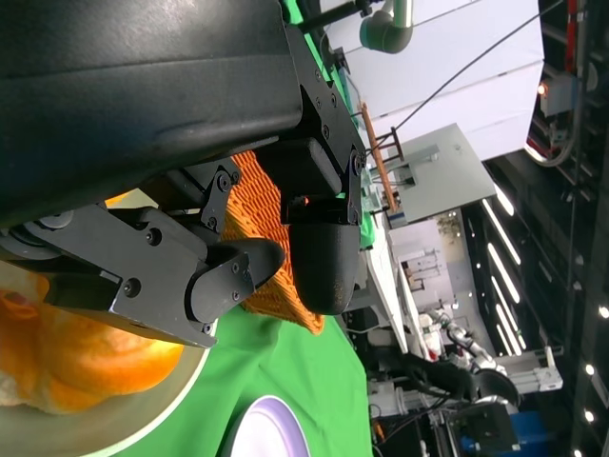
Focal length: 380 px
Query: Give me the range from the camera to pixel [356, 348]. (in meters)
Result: 2.052 m
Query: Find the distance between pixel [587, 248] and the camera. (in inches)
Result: 152.0 in
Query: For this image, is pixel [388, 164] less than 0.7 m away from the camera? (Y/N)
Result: N
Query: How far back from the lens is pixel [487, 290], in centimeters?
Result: 501.7 cm
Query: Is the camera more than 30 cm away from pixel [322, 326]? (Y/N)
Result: Y
